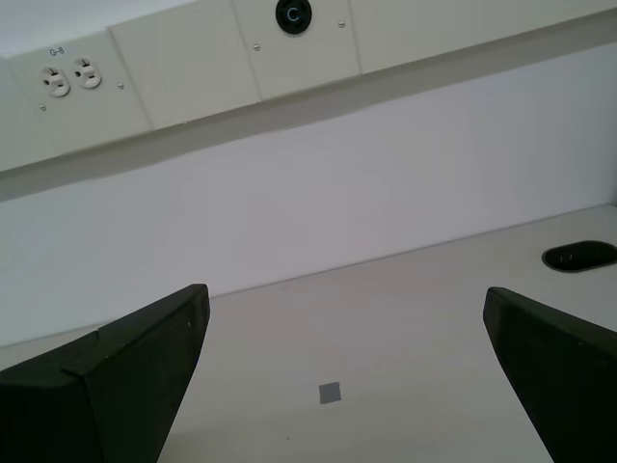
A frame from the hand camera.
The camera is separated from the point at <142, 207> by 564 millimetres.
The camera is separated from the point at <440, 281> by 564 millimetres.
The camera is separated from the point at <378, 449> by 375 millimetres.
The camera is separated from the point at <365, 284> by 599 millimetres.
